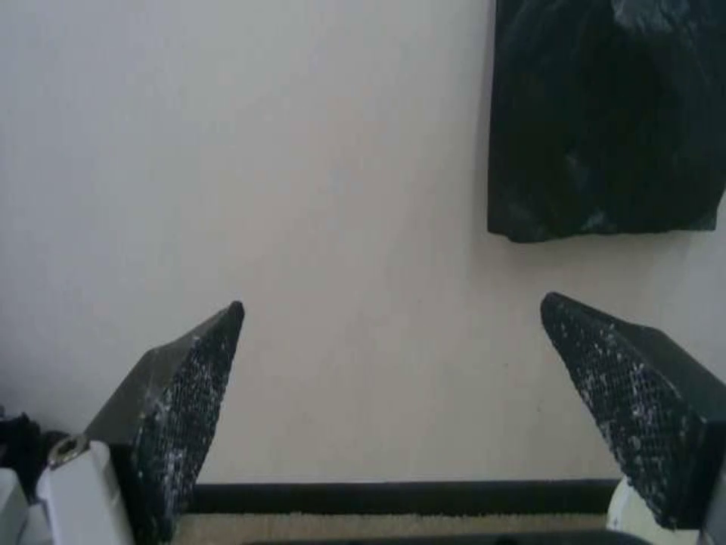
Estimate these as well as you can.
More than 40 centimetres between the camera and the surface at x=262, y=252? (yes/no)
Yes
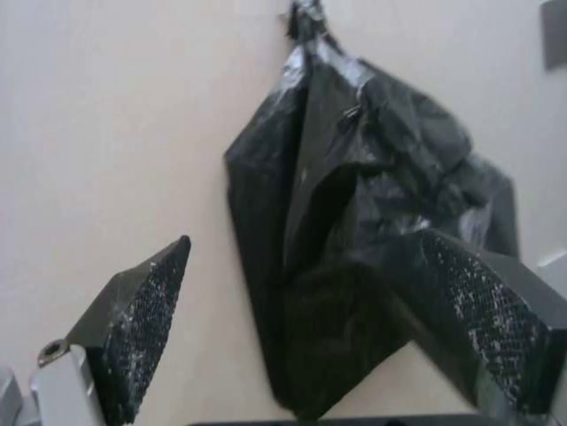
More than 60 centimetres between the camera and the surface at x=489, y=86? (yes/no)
No
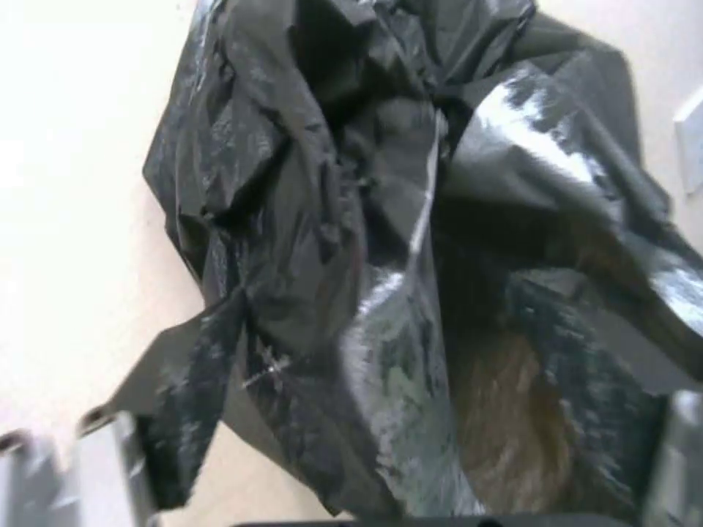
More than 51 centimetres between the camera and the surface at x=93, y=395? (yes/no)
No
